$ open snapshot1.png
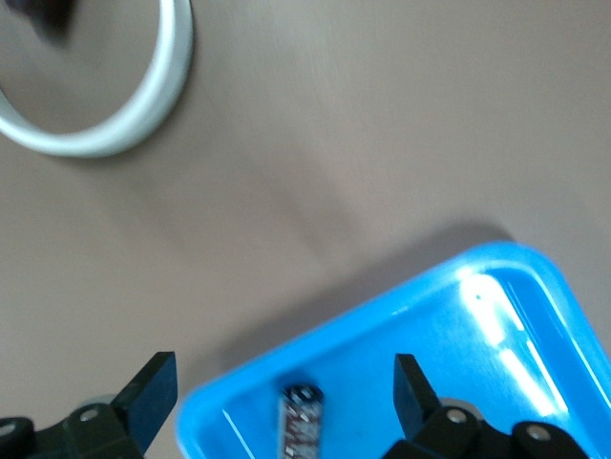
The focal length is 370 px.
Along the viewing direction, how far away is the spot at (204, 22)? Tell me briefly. It's roughly 9.4 inches from the lens.
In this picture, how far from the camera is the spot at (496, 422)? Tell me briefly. 9.5 inches.
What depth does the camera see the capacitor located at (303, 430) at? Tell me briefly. Around 9.3 inches.
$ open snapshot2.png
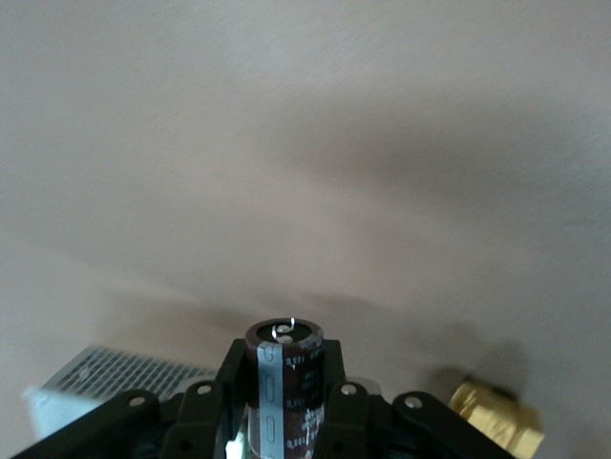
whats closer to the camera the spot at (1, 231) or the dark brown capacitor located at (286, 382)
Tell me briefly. That would be the dark brown capacitor located at (286, 382).
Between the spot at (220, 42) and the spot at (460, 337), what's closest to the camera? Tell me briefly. Looks like the spot at (220, 42).
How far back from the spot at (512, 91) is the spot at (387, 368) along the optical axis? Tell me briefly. Close to 2.1 inches.
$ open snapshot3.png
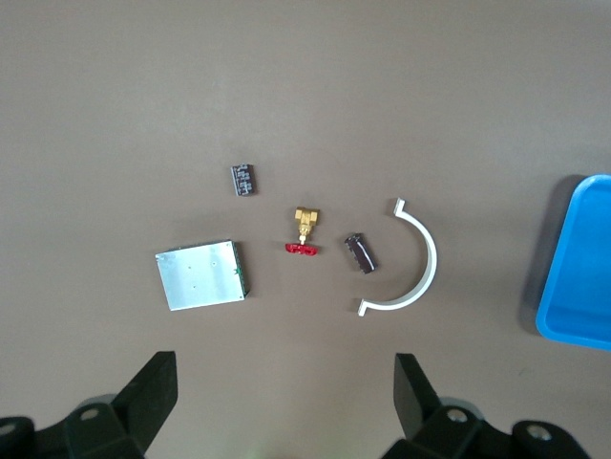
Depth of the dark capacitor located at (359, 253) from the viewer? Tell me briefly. About 23.0 inches.
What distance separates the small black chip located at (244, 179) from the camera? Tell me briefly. The depth is 22.7 inches.
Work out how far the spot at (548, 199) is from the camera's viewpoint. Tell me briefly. Roughly 22.5 inches from the viewpoint.
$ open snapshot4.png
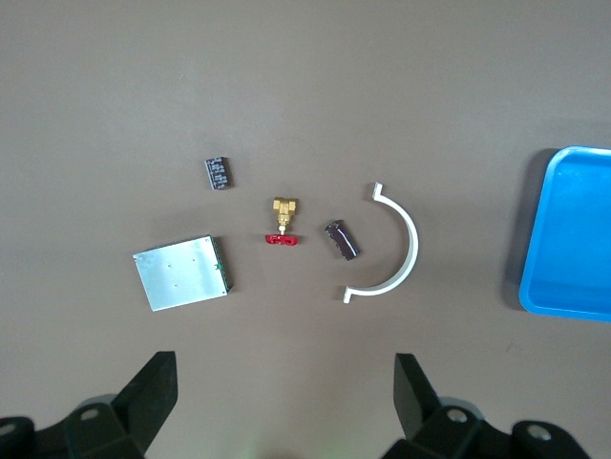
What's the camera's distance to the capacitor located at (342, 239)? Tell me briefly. It's about 22.8 inches away.
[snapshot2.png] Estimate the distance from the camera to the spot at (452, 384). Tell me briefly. Around 7.6 inches.
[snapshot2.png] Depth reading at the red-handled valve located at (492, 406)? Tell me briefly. Somewhere near 7.0 inches.
